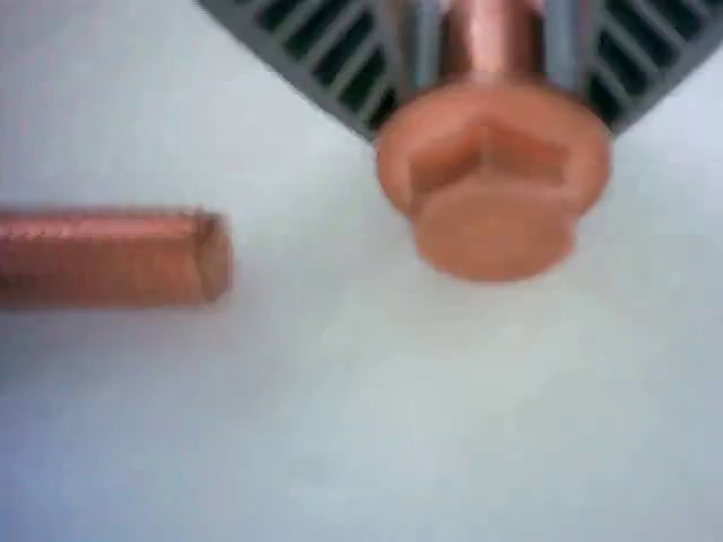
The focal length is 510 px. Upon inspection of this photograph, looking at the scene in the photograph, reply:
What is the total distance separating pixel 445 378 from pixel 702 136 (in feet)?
0.260

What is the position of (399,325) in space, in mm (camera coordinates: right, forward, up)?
(13, 130, -16)

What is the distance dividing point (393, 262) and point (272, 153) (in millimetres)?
37

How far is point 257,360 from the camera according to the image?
140 mm

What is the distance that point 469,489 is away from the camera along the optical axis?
6.23 inches

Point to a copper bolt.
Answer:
(491, 186)

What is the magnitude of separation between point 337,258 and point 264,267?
0.018m

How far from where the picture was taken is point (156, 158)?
11.4 centimetres

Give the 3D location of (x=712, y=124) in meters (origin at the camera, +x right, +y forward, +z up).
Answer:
(0.070, 0.098, 0.027)

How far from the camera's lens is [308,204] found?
0.379 feet

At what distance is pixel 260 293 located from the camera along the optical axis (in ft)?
0.423

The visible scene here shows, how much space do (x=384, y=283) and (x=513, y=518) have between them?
0.095 meters

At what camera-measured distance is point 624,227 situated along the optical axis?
0.111 meters

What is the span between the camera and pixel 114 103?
0.108 m

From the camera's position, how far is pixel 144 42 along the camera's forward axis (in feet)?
0.333
